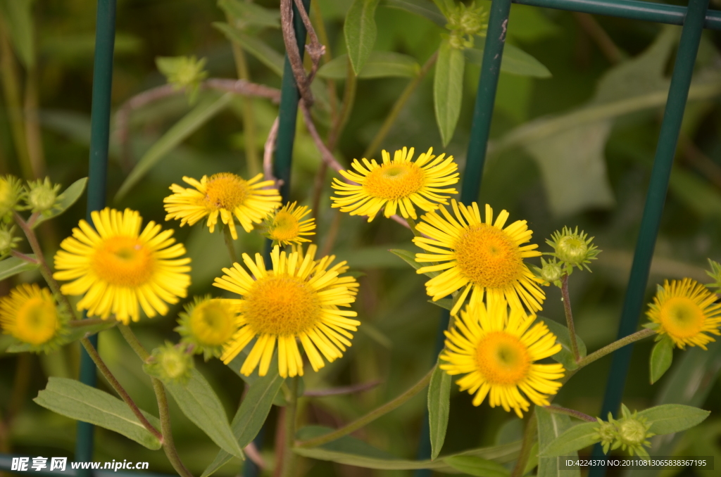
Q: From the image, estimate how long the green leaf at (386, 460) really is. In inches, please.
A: 2.1
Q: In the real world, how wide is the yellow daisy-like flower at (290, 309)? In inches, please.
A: 1.1
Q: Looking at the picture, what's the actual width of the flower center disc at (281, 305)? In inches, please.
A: 0.7
